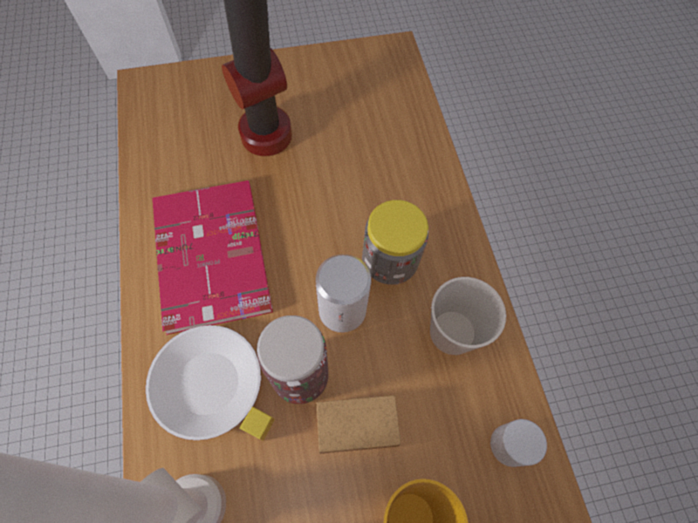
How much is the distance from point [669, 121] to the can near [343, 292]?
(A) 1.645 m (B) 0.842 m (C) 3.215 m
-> A
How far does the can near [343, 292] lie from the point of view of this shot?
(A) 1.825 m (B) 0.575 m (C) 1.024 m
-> B
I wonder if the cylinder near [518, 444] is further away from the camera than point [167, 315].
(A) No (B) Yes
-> A
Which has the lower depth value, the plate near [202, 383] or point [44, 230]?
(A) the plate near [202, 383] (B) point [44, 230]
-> A
